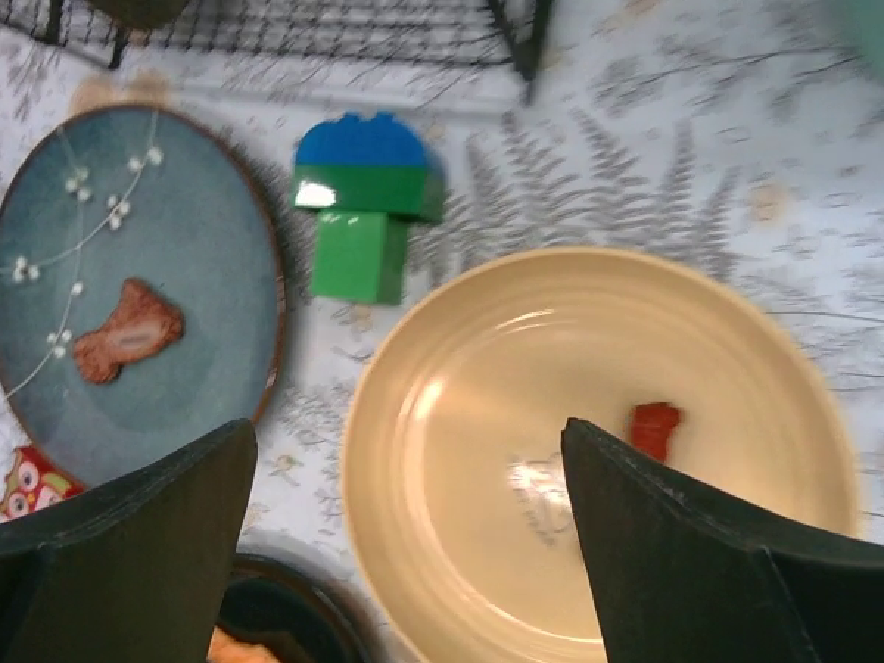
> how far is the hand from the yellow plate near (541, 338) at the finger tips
11.8 centimetres.
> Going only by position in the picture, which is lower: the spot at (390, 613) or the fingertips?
The spot at (390, 613).
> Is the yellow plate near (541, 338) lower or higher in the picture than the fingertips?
Higher.
